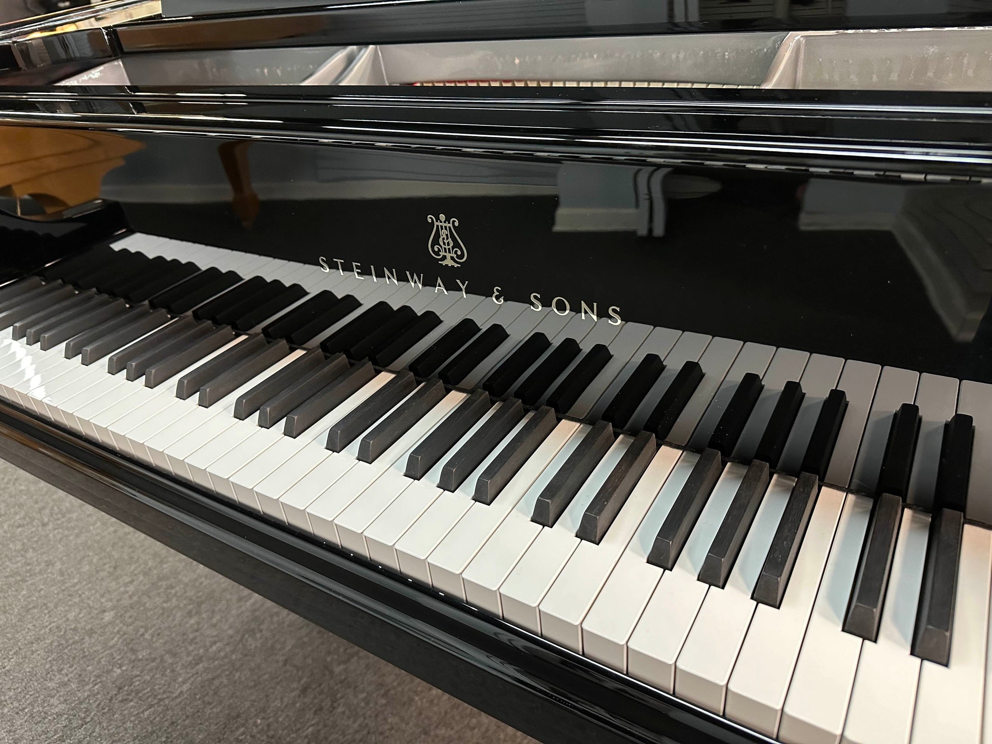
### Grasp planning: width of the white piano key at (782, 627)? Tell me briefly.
Close to 2.3 cm.

